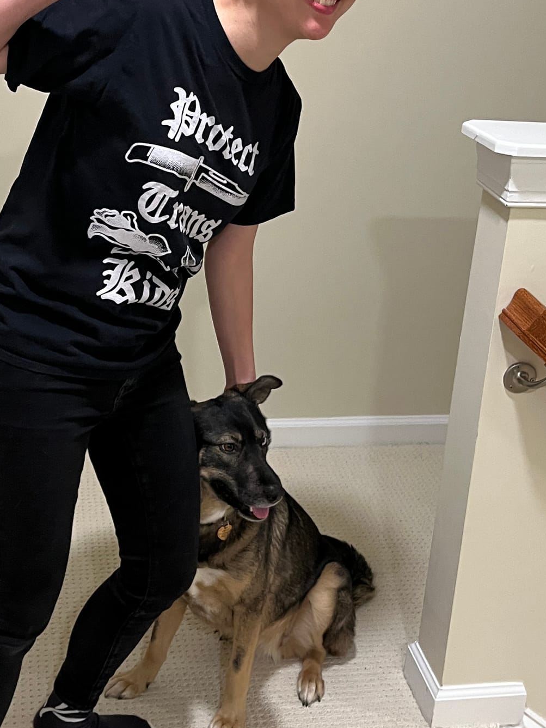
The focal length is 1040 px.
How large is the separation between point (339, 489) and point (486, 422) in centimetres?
100

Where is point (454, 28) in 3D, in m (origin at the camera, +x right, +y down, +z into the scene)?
(0.45, -0.83, 2.57)

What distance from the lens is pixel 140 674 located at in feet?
6.45

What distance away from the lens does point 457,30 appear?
257 cm

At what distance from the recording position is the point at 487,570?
188cm

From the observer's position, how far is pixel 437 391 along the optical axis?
2.98 m

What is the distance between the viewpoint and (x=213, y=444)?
167 centimetres

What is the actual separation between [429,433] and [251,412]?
1.42 m

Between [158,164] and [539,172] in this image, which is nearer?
[158,164]

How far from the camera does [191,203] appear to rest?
1.35 metres

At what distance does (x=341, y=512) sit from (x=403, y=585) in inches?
12.2

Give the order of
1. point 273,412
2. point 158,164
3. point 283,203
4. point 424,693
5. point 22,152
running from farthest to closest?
point 273,412, point 22,152, point 424,693, point 283,203, point 158,164

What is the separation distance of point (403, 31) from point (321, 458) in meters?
1.15

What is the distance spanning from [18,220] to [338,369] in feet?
5.40

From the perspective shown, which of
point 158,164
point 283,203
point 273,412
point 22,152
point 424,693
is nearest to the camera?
point 158,164

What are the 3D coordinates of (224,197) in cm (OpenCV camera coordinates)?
(-6, -22, 138)

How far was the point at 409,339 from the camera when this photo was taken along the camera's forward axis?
9.49 feet

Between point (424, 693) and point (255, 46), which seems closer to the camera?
point (255, 46)

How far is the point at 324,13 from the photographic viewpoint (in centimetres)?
131

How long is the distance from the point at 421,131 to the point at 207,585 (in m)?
1.38

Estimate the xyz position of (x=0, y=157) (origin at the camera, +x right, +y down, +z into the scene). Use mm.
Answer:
(-653, -495, 2460)

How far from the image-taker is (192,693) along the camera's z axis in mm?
1993

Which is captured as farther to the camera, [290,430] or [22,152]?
[290,430]
